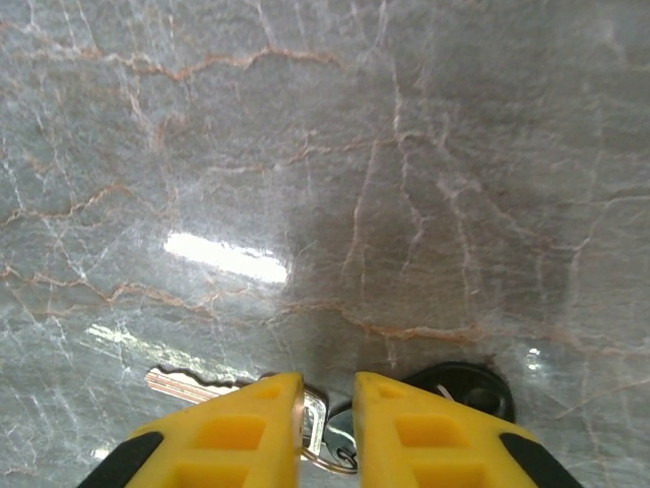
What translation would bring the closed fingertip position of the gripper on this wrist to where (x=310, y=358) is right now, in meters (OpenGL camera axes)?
(-0.005, 0.007, -0.002)

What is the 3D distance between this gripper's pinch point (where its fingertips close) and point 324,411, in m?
0.011

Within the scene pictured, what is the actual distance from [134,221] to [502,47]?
0.084 meters

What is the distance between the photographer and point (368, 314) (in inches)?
3.41

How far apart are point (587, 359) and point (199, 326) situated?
0.087 metres

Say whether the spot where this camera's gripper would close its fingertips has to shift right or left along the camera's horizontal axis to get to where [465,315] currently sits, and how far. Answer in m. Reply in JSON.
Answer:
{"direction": "right", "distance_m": 0.027}

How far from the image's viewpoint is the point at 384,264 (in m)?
0.081

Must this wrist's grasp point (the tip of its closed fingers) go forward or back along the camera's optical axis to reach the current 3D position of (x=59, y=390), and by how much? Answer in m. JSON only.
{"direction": "forward", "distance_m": 0.034}

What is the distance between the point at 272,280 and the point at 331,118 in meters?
0.038

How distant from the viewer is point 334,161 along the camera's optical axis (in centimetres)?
7.6

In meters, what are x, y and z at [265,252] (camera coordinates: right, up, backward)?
(-0.014, -0.003, -0.087)

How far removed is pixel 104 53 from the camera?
0.260ft

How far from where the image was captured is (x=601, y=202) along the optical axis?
0.218ft

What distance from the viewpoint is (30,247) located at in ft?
0.347

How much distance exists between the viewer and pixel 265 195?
0.082 m

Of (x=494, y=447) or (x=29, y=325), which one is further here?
(x=29, y=325)

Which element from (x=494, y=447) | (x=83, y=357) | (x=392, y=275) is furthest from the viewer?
(x=83, y=357)

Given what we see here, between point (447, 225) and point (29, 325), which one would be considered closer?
point (447, 225)

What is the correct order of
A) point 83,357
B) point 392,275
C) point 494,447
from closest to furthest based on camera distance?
point 494,447 → point 392,275 → point 83,357

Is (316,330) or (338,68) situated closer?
(338,68)

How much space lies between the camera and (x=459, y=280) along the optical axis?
7.8cm

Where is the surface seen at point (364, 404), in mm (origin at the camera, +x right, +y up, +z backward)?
(7, -31, -76)

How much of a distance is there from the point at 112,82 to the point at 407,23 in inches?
2.37

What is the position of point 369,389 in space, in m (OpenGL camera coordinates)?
(0.008, -0.030, -0.079)

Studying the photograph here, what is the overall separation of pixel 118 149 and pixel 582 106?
9.0cm

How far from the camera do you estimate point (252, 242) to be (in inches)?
3.43
